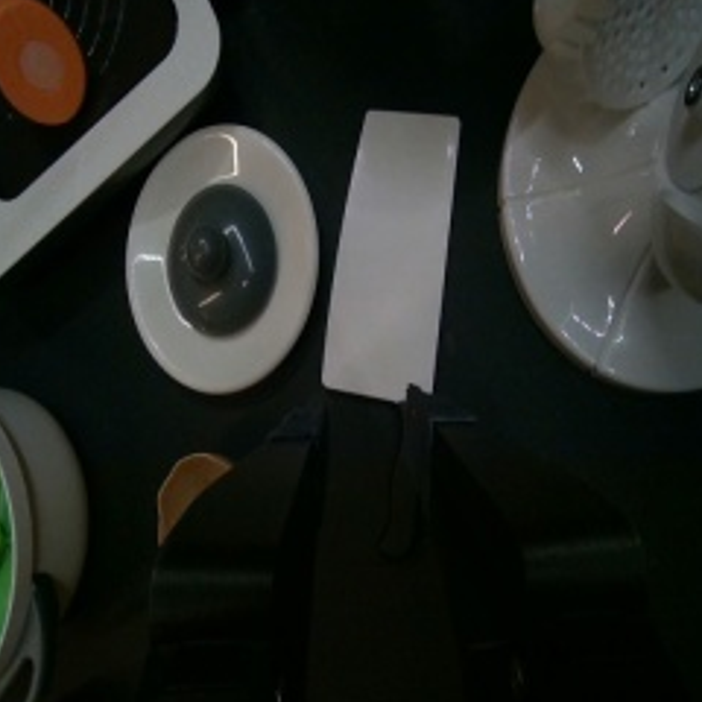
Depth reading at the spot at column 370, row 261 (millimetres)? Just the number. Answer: 225
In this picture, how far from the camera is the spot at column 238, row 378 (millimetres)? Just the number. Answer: 224
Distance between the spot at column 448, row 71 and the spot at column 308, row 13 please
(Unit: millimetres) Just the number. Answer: 78
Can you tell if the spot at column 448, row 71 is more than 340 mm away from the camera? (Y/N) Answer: N
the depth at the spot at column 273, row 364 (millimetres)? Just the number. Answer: 221
